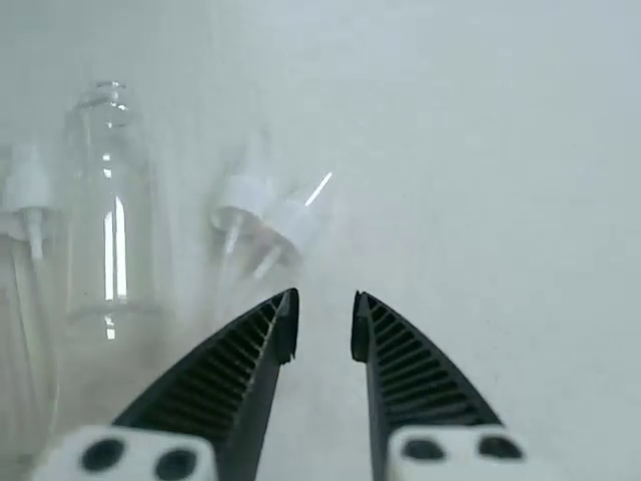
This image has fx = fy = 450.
How far is it from the point at <626, 185> over to the point at <314, 370>? Use cm. 19.3
In the actual world, the point at <470, 368> is how far from the point at <563, 150>? Use cm. 13.1
What's the spatial distance between the point at <361, 194> and the point at <336, 338>? Use cm. 6.8
Say whether the point at <563, 150> sits closer to the lens than the point at <336, 338> does. Write 1 for yes and 0 for no. 0
Quick one: depth of the point at <314, 370>? Use cm. 18.6
